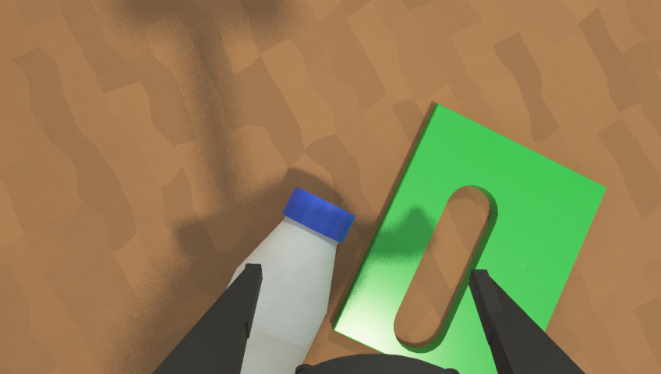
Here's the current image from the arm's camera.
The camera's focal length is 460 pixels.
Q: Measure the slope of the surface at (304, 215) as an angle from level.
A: Roughly 24 degrees
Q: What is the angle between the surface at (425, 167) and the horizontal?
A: Roughly 0 degrees
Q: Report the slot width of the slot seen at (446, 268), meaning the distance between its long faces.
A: Roughly 2.6 cm
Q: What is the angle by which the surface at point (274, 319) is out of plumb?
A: Roughly 87 degrees
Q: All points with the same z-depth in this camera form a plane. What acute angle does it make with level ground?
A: Roughly 5 degrees
